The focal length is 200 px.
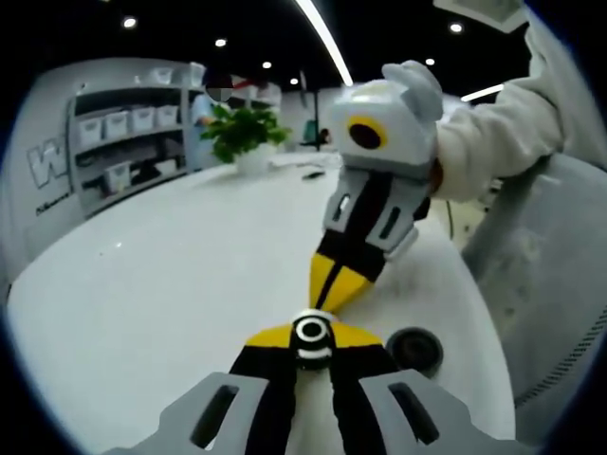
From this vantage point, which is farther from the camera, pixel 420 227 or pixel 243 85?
pixel 243 85

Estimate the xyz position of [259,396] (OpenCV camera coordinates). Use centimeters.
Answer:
(-1.6, 5.5, 4.9)

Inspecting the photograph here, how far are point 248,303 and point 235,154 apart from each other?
0.676 metres

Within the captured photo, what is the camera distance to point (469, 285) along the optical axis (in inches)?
6.50

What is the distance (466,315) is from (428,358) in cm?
8.3

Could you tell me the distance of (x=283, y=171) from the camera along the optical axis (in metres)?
0.823

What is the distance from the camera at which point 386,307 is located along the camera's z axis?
0.159 meters

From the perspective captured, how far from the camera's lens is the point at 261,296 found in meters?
0.179

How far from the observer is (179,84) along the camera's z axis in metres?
1.582

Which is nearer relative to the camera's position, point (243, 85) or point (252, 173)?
point (252, 173)

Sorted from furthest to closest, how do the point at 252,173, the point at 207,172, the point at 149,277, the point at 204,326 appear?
the point at 207,172, the point at 252,173, the point at 149,277, the point at 204,326

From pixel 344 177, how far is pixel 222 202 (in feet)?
1.232

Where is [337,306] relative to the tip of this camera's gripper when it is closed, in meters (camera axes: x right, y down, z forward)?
(0.017, -0.005, 0.022)

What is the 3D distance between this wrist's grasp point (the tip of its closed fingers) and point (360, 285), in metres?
0.042

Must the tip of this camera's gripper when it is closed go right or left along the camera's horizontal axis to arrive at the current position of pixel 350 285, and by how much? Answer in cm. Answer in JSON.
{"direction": "right", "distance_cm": 2.6}

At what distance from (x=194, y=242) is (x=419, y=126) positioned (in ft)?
1.031

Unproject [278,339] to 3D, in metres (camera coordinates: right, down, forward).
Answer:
(-0.015, 0.055, 0.092)

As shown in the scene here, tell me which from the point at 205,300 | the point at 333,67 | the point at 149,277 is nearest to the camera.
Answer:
the point at 205,300

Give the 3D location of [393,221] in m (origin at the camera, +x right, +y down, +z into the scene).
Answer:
(0.063, -0.008, 0.139)

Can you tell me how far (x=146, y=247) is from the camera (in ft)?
0.862

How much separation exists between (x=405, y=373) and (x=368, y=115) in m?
0.133

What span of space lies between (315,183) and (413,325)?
500mm

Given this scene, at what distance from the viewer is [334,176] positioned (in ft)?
2.142

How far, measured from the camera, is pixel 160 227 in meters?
0.340

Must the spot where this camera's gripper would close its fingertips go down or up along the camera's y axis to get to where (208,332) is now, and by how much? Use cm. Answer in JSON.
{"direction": "down", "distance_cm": 2.3}

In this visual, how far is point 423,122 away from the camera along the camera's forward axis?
0.334 feet
